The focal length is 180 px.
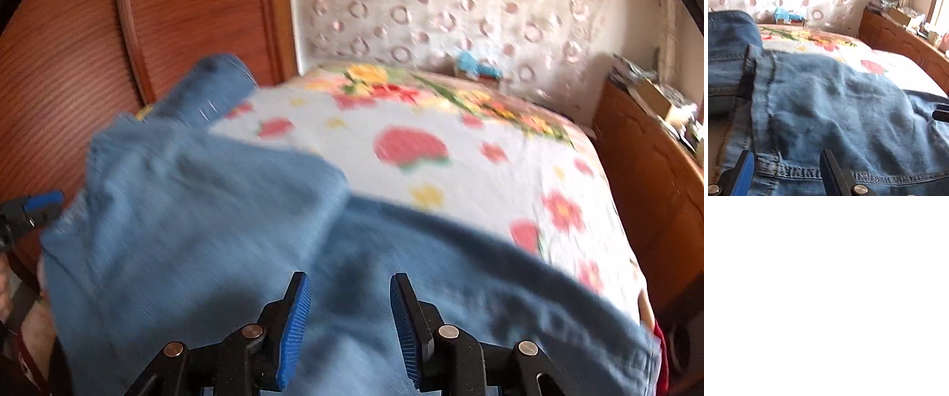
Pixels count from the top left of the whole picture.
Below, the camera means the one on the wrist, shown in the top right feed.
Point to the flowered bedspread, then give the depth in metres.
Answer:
[884,62], 0.479 metres

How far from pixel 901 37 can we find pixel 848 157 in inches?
72.45

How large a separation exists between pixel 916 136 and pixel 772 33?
1216mm

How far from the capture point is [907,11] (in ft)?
5.84

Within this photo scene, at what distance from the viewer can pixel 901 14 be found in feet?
5.61

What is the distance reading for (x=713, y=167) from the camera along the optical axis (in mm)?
141

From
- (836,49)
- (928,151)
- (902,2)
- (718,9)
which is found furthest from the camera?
(902,2)

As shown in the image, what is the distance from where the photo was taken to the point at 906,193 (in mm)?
160

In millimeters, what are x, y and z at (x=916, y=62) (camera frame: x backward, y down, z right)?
(-1561, -339, 851)

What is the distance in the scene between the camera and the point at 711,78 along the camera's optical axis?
17.8 centimetres

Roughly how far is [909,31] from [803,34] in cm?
107.6

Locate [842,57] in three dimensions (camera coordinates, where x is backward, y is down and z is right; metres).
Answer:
(-0.414, -0.093, 0.035)

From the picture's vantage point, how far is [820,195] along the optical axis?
0.12 metres

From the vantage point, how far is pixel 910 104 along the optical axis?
0.29m

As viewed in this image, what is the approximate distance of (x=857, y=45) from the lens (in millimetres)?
1499

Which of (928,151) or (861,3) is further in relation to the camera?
(861,3)

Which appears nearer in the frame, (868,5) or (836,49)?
(836,49)

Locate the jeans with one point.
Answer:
(819,120)

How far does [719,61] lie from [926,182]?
312 millimetres
